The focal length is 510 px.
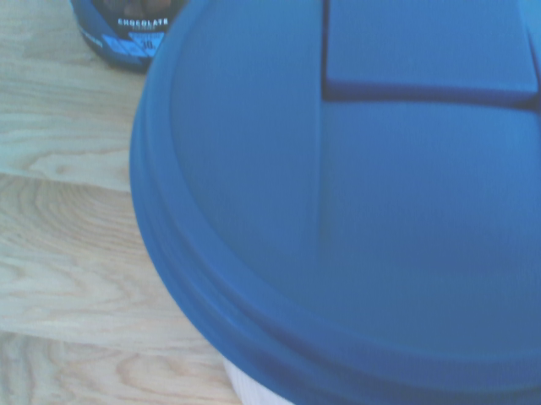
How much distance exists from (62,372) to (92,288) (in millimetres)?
48

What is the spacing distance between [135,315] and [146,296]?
0.01m

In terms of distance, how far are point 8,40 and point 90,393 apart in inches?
10.71

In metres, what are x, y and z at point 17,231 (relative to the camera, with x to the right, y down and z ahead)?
(-0.156, 0.021, 0.317)

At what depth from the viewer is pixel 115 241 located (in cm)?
31.6

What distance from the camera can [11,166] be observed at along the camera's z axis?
0.34m

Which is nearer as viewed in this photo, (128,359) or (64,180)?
(128,359)

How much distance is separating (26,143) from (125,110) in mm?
68

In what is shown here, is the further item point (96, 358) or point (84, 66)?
point (84, 66)

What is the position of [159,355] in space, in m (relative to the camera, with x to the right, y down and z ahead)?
(-0.062, 0.087, 0.284)

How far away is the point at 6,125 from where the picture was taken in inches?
13.96

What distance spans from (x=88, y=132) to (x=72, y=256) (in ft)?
0.30

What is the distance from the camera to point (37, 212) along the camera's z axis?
32.4cm

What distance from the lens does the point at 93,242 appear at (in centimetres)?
31.5

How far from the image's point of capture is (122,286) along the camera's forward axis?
30.2 cm

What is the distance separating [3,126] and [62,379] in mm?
180

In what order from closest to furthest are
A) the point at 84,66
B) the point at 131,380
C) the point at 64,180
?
the point at 131,380
the point at 64,180
the point at 84,66

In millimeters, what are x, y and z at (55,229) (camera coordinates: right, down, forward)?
(-133, 19, 319)

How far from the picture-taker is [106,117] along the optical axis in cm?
36.0

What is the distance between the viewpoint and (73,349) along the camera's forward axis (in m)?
0.28

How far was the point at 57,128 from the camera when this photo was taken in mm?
354

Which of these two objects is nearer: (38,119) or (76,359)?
(76,359)

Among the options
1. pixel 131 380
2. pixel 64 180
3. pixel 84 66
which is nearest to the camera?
pixel 131 380
